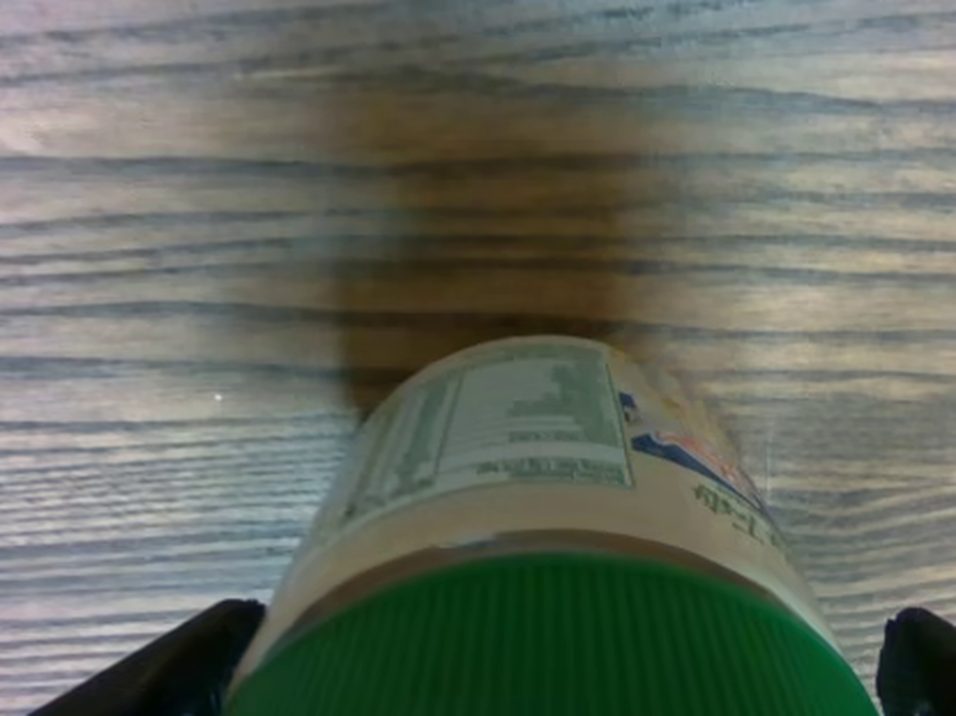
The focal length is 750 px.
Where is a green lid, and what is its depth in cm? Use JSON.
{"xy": [574, 671], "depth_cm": 5.7}
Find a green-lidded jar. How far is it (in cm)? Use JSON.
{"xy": [544, 627], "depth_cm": 6.0}
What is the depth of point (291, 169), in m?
0.108
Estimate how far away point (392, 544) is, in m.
0.071
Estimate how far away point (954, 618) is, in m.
0.144
